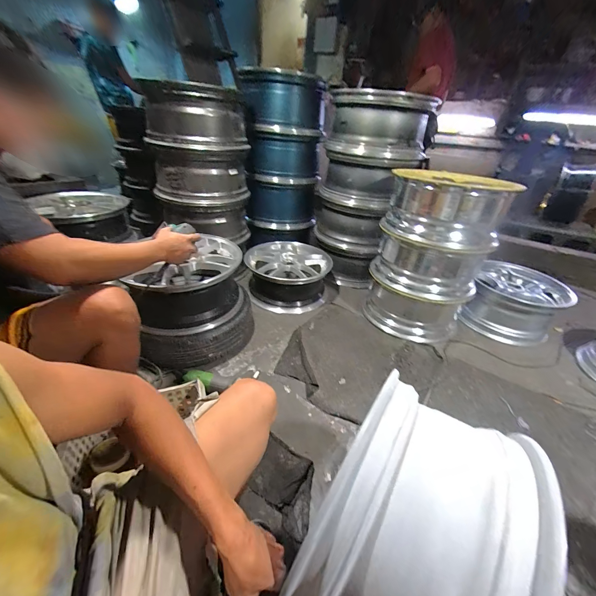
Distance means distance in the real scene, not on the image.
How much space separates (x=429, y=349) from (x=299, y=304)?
0.617 m

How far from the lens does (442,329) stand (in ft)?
4.134

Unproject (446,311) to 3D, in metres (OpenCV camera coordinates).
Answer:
(0.635, 0.056, 1.175)

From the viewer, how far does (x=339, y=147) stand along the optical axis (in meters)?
1.446

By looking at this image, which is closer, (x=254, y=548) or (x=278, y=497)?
(x=254, y=548)

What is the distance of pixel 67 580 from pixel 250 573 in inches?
7.88

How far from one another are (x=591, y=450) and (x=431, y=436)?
84.1cm

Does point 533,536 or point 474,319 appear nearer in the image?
point 533,536

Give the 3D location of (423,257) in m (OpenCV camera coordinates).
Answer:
(0.516, -0.168, 1.134)

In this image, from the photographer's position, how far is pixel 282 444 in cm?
81.1

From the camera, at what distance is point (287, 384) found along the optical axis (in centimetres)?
100.1

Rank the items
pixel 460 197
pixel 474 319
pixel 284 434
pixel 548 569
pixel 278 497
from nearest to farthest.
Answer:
1. pixel 548 569
2. pixel 278 497
3. pixel 284 434
4. pixel 460 197
5. pixel 474 319

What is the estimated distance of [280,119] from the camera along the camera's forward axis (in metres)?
1.433

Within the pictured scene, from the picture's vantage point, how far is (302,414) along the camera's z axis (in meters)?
0.902

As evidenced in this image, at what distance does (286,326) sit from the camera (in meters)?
1.284

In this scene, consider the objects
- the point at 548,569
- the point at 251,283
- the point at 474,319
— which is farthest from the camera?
the point at 251,283

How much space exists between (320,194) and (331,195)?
69 mm

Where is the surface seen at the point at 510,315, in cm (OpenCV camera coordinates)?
(98.2, 8.2, 127.1)

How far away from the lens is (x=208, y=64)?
2.009 metres

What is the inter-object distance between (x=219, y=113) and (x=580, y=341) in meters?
1.927

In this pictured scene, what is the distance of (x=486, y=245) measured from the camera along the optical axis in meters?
1.036

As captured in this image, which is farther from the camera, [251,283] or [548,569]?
[251,283]

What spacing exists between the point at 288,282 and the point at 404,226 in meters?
0.559
